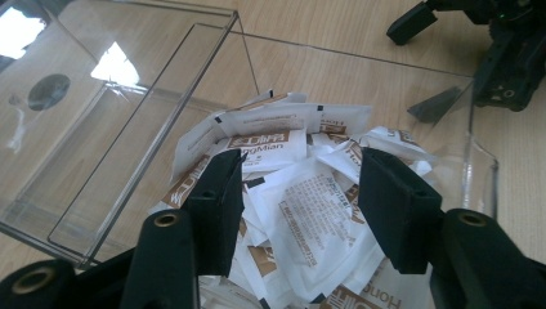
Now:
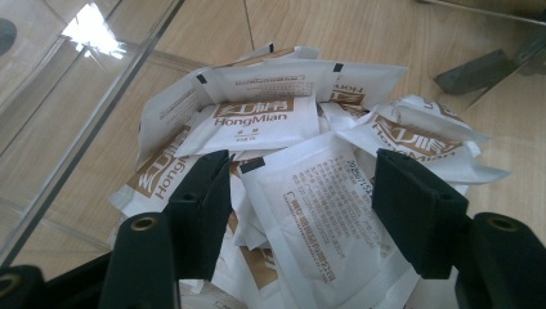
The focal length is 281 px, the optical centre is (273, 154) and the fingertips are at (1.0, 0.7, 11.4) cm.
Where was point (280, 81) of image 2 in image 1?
[277, 119]
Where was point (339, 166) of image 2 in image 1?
[320, 182]
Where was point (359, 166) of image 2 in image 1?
[336, 181]
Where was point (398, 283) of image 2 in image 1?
[362, 265]
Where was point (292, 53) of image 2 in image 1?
[285, 98]
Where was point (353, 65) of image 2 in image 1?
[331, 105]
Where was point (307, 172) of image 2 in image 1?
[296, 186]
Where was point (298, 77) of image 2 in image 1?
[291, 116]
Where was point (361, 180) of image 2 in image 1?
[337, 192]
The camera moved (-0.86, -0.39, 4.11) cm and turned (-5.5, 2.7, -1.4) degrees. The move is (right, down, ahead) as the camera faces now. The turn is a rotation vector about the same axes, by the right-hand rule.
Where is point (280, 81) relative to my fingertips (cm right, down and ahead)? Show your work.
In image 1: (277, 119)
Lens distortion: small
With the camera's turn undone = (277, 119) rotated by (5.5, -2.7, 1.4) degrees = (265, 91)
Parallax in x = 265 - 280 = -15 px
Pixels from centre = 265 - 273 = -8 px
Depth = (focal length × move right - pixels from centre × move ahead) / parallax = (281 × (-0.86) - (-8) × 4.11) / (-15) = (-241.66 - (-32.88)) / (-15) = -208.78 / (-15) = 13.9 cm
Right of the camera = (x - centre x) × depth / focal length = (280 - 273) × 13.9 / 281 = 0.3 cm
Down from the camera = (y - centre y) × depth / focal length = (81 - 154) × 13.9 / 281 = -3.6 cm
From the fingertips = (right, down, depth) - fingertips = (0.3, -3.6, 13.9) - (1.0, 0.7, 11.4) = (-0.7, -4.3, 2.5) cm
Between the fingers? no
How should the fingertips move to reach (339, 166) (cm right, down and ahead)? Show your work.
In image 1: (320, 182)
Lens distortion: small
With the camera's turn undone = (320, 182) rotated by (5.5, -2.7, 1.4) degrees = (306, 156)
Parallax in x = 306 - 339 = -33 px
Pixels from centre = 306 - 273 = 33 px
Depth = (focal length × move right - pixels from centre × move ahead) / parallax = (281 × (-0.86) - 33 × 4.11) / (-33) = (-241.66 - 135.63) / (-33) = -377.29 / (-33) = 11.4 cm
Right of the camera = (x - centre x) × depth / focal length = (339 - 273) × 11.4 / 281 = 2.7 cm
Down from the camera = (y - centre y) × depth / focal length = (166 - 154) × 11.4 / 281 = 0.5 cm
From the fingertips = (right, down, depth) - fingertips = (2.7, 0.5, 11.4) - (1.0, 0.7, 11.4) = (1.7, -0.2, 0.0) cm
Between the fingers? yes
